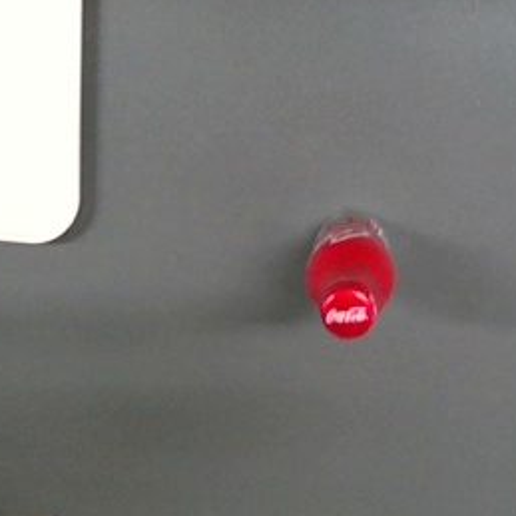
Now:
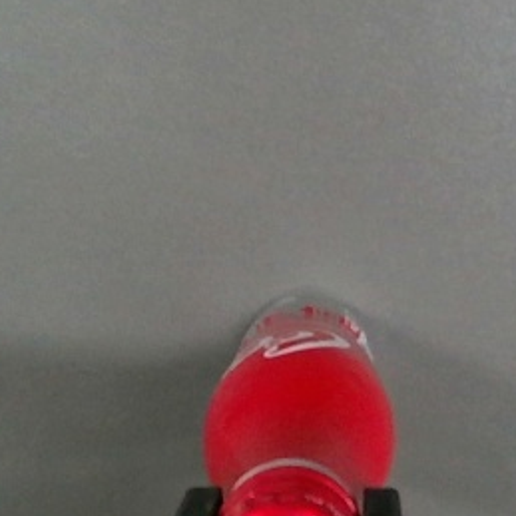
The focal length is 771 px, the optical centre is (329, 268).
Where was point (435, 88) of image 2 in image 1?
[411, 86]
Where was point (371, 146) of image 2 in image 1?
[378, 123]
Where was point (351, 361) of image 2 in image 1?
[379, 242]
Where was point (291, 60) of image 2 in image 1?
[328, 78]
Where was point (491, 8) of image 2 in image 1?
[440, 37]
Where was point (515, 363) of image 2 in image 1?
[469, 239]
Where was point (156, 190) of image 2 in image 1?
[258, 159]
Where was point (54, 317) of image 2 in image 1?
[208, 237]
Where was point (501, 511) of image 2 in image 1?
[468, 322]
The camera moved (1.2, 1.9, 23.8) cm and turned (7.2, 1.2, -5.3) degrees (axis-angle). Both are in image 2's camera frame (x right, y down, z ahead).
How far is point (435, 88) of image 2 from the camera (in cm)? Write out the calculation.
Same point in image 1: (411, 86)
Lens distortion: small
Without the rotation = (411, 86) rotated by (-7.2, -1.2, 5.3) degrees = (405, 193)
Parallax in y = 193 - 88 = 105 px
Pixels from centre = 193 - 268 = -75 px
Depth = (focal length * move down - pixels from centre * move ahead) / parallax = (771 * 1.9 - (-75) * 23.8) / 105 = (1464.9 - (-1785)) / 105 = 3249.9 / 105 = 31.0 cm
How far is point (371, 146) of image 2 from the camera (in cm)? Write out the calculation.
Same point in image 1: (378, 123)
Lens distortion: small
Without the rotation = (378, 123) rotated by (-7.2, -1.2, 5.3) degrees = (370, 226)
Parallax in y = 226 - 146 = 80 px
Pixels from centre = 226 - 268 = -42 px
Depth = (focal length * move down - pixels from centre * move ahead) / parallax = (771 * 1.9 - (-42) * 23.8) / 80 = (1464.9 - (-999.6)) / 80 = 2464.5 / 80 = 30.8 cm
